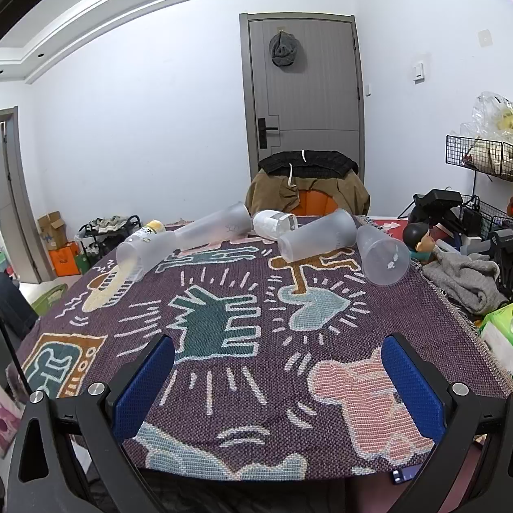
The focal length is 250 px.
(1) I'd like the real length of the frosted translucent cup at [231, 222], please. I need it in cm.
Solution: About 19.1 centimeters.
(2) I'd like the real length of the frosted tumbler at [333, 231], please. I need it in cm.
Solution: About 16.4 centimeters.
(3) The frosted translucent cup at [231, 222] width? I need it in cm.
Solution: Maybe 7.0 centimeters.
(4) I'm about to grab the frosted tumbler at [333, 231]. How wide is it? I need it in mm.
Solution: That'd be about 67 millimeters.
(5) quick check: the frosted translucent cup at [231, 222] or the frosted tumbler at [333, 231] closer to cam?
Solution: The nearer one is the frosted tumbler.
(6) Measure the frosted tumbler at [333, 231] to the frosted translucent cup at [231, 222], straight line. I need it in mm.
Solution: The distance is about 255 millimeters.
